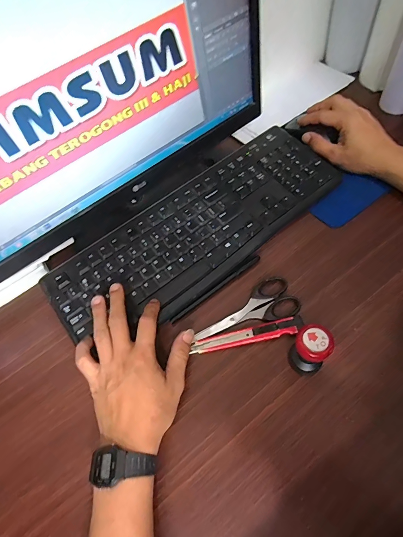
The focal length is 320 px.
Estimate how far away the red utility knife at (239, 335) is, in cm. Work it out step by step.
Edge pixels: (190, 349), (303, 323)
Actual span across the line of sight ~ 13.9 cm
Span in pixels = sqrt((303 - 190)**2 + (349 - 323)**2) = 116 px
Distance from the camera = focal length * actual span / span in pixels = 320 * 13.9 / 116 = 38.3 cm
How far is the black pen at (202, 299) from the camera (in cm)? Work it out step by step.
Edge pixels: (171, 324), (259, 255)
Actual span across the line of sight ~ 14.9 cm
Span in pixels = sqrt((259 - 171)**2 + (324 - 255)**2) = 112 px
Distance from the camera = focal length * actual span / span in pixels = 320 * 14.9 / 112 = 42.6 cm
